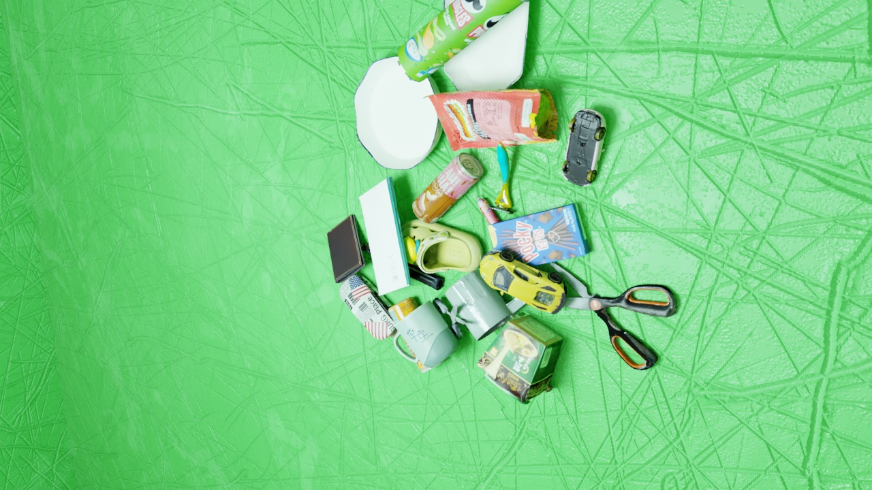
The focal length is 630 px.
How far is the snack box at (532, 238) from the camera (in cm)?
103.7
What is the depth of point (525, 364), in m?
1.02
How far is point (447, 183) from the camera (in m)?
1.09
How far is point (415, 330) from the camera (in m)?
1.22
